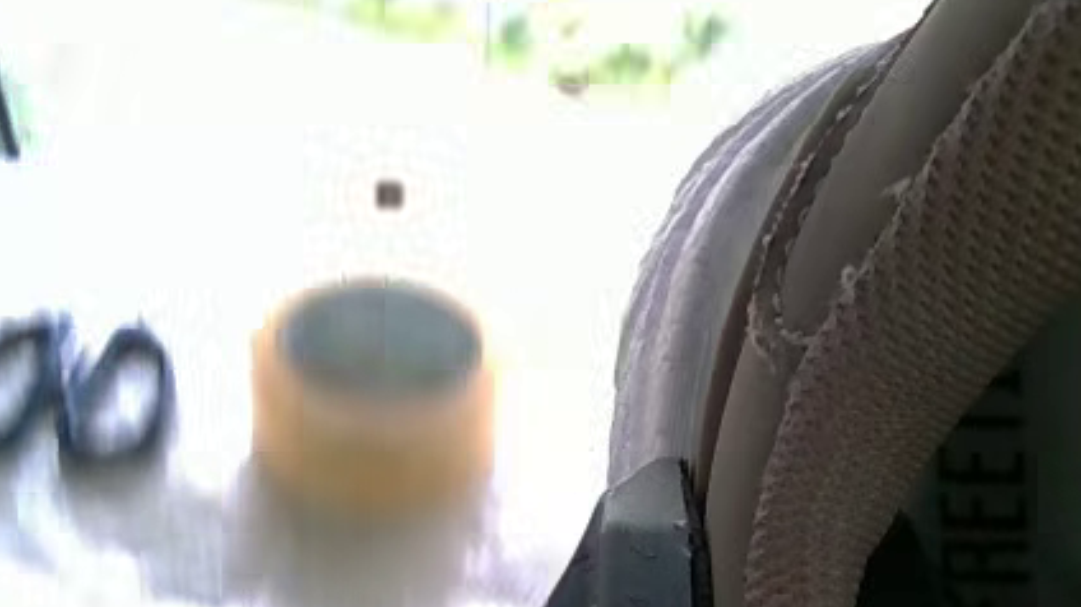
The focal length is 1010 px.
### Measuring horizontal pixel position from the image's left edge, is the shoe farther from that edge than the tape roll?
yes

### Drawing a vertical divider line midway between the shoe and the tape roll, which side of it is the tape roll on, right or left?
left

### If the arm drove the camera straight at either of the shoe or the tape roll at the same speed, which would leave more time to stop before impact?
the tape roll

